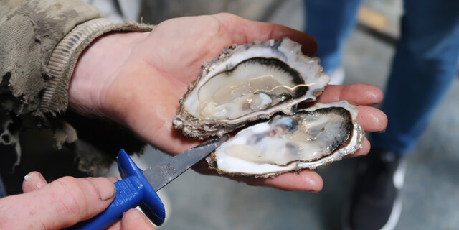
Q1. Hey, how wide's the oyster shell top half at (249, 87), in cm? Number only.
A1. 5.1

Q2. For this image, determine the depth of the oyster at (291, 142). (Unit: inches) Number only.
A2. 13.9

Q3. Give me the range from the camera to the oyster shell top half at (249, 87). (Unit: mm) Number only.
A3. 370

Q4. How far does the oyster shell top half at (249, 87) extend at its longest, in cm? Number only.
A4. 10.6

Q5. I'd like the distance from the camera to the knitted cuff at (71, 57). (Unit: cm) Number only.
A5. 34.2

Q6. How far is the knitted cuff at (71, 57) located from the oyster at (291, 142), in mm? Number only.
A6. 151

